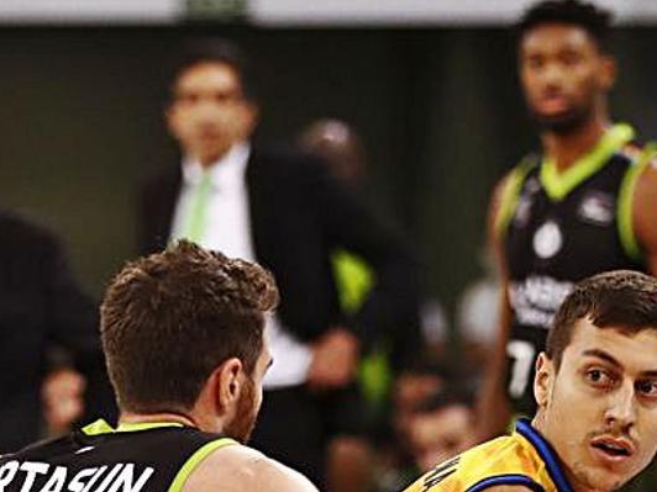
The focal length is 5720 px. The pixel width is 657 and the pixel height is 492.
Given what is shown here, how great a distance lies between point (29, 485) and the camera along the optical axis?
834cm

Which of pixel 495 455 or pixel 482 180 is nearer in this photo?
pixel 495 455

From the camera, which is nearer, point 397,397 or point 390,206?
point 397,397

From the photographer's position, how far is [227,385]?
8.39 meters

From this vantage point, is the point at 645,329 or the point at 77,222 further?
the point at 77,222

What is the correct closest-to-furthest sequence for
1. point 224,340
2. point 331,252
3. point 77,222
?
point 224,340 < point 331,252 < point 77,222

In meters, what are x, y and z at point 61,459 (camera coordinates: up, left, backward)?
(-0.31, 0.39, -8.35)

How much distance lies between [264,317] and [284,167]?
7.56 metres

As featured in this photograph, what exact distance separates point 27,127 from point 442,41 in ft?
6.11

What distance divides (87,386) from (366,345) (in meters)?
1.40

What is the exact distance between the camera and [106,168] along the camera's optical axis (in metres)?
23.7

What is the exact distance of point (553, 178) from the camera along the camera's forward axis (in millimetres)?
14029

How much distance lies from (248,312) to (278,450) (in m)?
7.15

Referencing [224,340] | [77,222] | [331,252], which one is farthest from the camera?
[77,222]

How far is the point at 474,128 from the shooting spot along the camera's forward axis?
24358mm

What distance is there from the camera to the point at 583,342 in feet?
28.4

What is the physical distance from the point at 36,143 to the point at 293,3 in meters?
4.44

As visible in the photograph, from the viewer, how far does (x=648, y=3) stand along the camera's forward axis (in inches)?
744

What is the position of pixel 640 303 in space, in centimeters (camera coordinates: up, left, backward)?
(-9, -47, -864)

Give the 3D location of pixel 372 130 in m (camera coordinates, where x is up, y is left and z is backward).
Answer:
(0.50, -0.19, -24.69)

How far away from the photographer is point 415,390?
18.3m

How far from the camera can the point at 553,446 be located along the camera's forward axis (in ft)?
28.1

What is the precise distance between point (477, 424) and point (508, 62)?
935 centimetres
